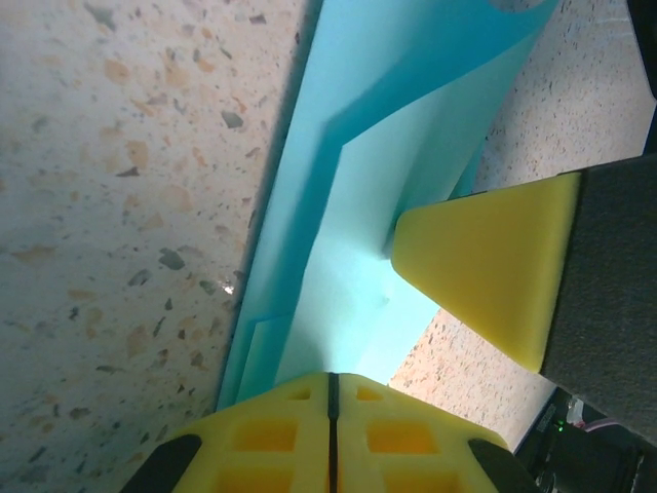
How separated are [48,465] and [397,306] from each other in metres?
0.090

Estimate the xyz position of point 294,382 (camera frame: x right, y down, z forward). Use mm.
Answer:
(-7, 28, 82)

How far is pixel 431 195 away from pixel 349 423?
73mm

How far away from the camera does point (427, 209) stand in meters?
0.092

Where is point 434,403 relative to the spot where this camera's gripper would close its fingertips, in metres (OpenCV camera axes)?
(0.046, 0.035, 0.083)

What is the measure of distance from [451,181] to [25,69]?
0.107m

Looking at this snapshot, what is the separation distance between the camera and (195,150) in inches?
2.62

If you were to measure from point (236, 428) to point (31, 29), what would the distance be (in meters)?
0.063

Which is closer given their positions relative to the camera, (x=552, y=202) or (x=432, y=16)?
(x=552, y=202)

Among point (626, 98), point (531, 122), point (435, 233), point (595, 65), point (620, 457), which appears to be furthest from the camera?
point (620, 457)

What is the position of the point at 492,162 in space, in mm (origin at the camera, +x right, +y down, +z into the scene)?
(64, -33, 156)

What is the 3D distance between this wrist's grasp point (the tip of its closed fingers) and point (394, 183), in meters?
0.053

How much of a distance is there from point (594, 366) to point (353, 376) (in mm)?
44

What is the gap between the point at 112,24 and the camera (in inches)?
2.10

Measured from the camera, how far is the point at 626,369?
0.060 m

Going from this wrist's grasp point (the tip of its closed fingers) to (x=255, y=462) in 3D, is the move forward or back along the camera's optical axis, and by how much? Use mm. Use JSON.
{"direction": "back", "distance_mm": 37}

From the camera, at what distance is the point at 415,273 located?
0.304ft

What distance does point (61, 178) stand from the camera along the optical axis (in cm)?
5.4

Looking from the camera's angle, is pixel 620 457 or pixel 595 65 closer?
pixel 595 65

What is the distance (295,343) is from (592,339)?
59 millimetres

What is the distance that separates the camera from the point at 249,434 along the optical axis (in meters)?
0.068

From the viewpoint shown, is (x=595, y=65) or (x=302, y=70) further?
(x=595, y=65)

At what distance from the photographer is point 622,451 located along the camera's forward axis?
355 millimetres

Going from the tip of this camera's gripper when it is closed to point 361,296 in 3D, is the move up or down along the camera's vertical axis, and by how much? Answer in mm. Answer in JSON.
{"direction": "up", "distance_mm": 21}

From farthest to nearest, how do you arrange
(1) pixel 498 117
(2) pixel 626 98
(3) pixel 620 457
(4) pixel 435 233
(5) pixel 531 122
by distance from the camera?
(3) pixel 620 457 → (2) pixel 626 98 → (5) pixel 531 122 → (1) pixel 498 117 → (4) pixel 435 233

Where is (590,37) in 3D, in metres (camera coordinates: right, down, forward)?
(0.140, -0.111, 0.211)

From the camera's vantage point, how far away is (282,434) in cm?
6.9
